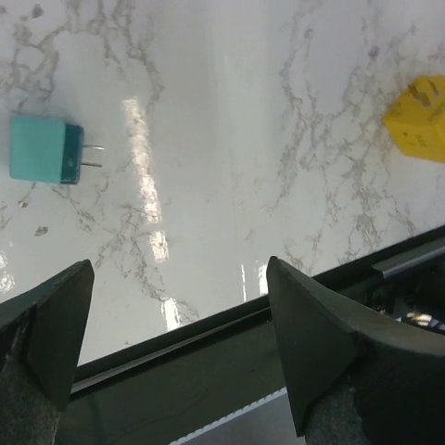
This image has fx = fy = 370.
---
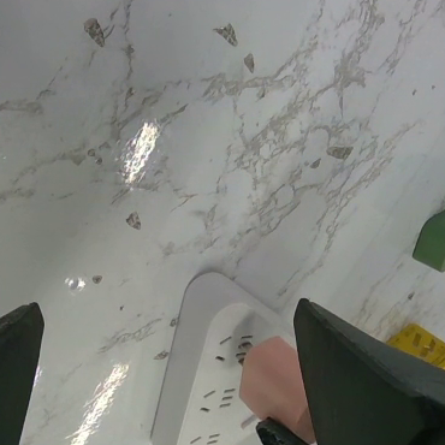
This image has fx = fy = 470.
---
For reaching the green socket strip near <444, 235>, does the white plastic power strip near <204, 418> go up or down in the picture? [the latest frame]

Up.

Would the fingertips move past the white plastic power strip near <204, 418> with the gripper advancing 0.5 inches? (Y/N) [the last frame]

N.

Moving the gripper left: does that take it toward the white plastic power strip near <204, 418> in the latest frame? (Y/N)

N.

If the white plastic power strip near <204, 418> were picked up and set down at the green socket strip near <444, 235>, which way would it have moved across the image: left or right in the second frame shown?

Right.

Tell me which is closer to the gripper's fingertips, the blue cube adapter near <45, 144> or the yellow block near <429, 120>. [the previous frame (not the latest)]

The blue cube adapter.

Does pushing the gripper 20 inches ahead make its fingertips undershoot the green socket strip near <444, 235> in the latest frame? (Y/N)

N.

